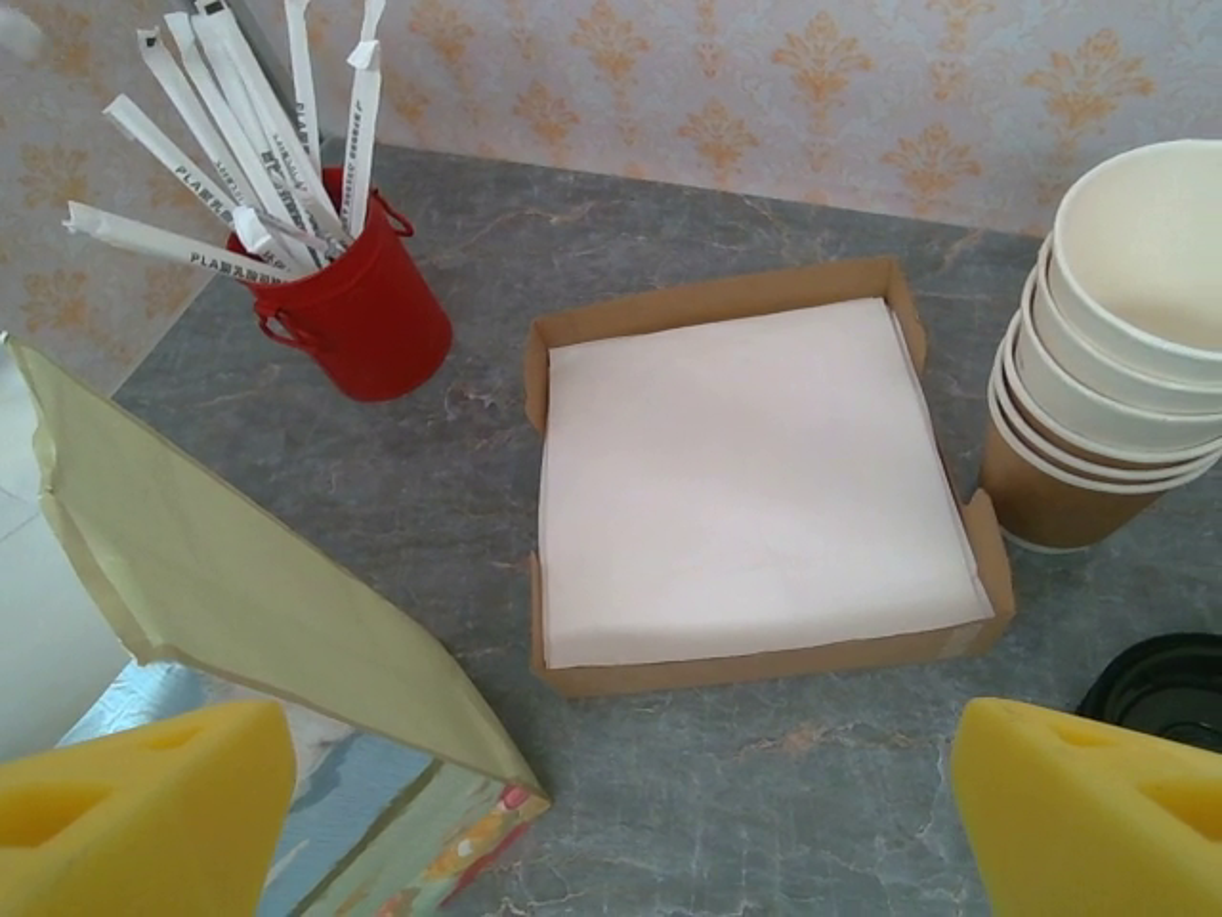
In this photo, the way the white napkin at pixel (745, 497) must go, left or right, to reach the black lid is right.
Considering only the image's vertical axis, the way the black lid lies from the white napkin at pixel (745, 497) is down.
